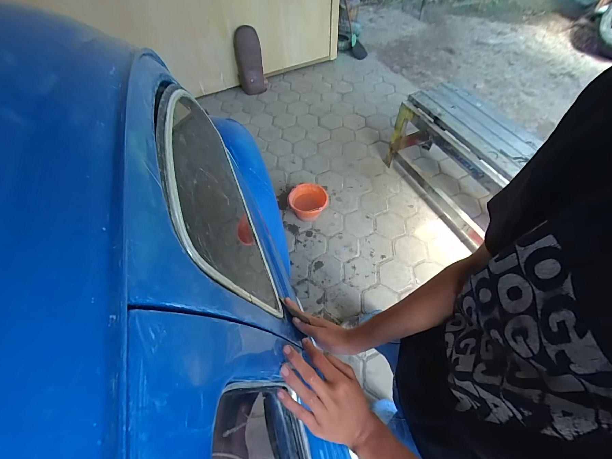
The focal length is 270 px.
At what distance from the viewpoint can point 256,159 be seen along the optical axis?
112.2 centimetres

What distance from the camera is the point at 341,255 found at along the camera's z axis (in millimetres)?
1644

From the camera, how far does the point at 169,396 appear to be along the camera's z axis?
0.533ft

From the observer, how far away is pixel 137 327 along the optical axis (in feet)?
0.55

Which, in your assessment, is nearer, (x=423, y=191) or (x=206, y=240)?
(x=206, y=240)

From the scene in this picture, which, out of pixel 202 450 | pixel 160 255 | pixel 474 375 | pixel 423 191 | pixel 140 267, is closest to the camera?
pixel 202 450

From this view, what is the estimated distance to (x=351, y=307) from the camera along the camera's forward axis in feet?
4.80

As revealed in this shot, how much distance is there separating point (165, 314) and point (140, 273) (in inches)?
1.32

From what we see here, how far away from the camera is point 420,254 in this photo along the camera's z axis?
1.62 m

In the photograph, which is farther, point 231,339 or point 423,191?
point 423,191

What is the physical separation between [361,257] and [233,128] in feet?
3.30

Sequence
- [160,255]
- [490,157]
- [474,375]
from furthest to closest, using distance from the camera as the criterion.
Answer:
[490,157], [474,375], [160,255]

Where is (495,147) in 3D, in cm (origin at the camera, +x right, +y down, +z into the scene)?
(92.2, -39.9, 131.1)

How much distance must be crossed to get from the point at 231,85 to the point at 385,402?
2.55 metres

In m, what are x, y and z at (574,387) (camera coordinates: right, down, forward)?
(0.208, 0.122, 0.210)

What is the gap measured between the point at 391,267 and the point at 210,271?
1442mm

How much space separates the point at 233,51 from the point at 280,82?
476 mm

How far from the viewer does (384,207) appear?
5.968ft

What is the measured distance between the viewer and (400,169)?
6.127ft

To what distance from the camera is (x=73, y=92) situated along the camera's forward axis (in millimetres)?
267

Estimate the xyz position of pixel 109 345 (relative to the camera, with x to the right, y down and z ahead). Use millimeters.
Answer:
(-110, 65, 151)

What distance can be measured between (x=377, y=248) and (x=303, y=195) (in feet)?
1.84

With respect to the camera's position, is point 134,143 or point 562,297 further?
point 134,143
